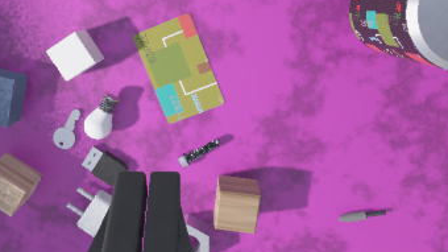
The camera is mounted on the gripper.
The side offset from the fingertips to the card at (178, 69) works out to 0.2 cm right.
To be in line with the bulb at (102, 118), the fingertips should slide 6.3 cm left.
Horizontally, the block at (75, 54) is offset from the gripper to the left.
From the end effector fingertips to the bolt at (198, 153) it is 27.5 cm.
